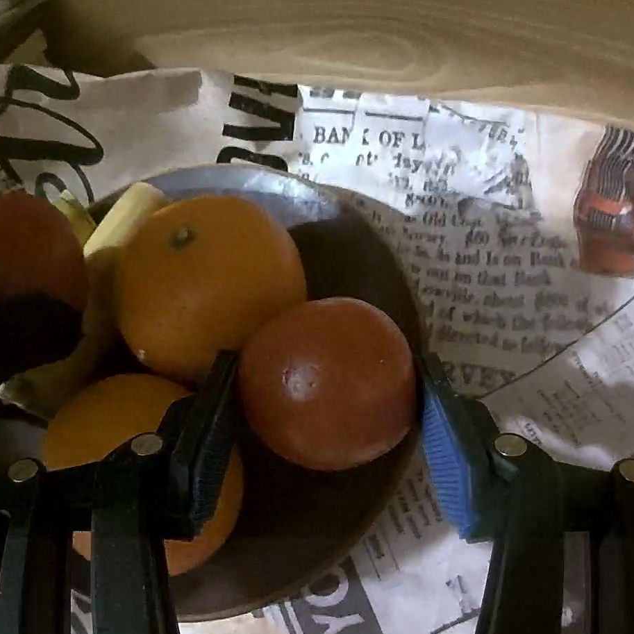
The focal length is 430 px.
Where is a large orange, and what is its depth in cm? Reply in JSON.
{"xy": [211, 267], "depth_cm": 12.1}
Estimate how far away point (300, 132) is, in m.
0.23
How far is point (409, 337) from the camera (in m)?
0.14
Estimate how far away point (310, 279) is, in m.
0.17
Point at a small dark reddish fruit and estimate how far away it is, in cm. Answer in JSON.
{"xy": [327, 374], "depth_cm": 9.5}
